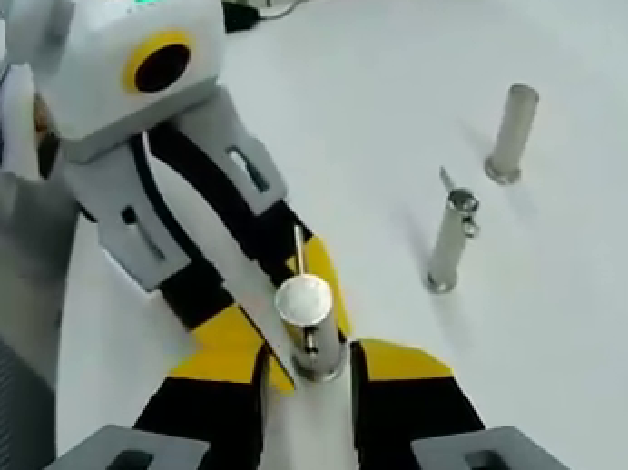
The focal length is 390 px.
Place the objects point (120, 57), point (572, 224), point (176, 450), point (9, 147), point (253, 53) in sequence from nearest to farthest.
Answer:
1. point (176, 450)
2. point (120, 57)
3. point (9, 147)
4. point (572, 224)
5. point (253, 53)

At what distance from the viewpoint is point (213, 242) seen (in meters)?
0.23

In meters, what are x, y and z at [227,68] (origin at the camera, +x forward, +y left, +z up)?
(0.360, 0.088, 0.169)

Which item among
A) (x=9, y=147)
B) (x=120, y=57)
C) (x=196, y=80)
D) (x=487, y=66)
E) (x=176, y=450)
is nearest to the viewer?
(x=176, y=450)

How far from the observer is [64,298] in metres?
0.21

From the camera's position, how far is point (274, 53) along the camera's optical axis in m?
0.37

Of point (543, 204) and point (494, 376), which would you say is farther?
point (543, 204)

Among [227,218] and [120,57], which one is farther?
[227,218]

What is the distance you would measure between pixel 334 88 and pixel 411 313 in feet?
0.70

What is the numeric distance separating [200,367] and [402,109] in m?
0.26

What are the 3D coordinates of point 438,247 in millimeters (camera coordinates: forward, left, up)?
(171, -57, -7)

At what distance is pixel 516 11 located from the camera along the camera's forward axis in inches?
16.17

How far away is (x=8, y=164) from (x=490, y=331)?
274 mm

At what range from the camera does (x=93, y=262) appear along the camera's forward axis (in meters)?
0.22

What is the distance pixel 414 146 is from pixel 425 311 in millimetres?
127

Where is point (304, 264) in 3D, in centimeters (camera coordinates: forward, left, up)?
(16.4, 0.4, -1.2)

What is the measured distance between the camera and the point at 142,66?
0.10 metres

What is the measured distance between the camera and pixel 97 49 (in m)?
0.09

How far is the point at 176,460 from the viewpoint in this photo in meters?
0.06

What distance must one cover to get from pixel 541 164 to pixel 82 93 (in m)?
0.28

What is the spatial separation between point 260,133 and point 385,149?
9.7 cm

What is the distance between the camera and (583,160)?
0.771 feet
